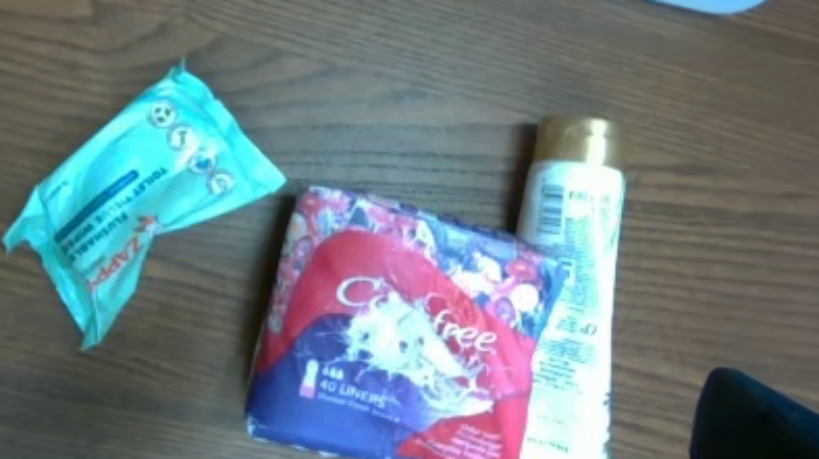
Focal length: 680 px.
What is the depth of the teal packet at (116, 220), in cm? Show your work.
Real size ~ 12.0 cm
Edges: (51, 277), (234, 120)
Size in pixels = sqrt((234 - 51)**2 + (277 - 120)**2) = 241 px
Distance from the camera = focal length * real size / size in pixels = 680 * 12.0 / 241 = 33.9 cm
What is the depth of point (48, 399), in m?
0.338
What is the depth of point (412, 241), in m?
0.311
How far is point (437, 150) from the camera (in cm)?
38.1
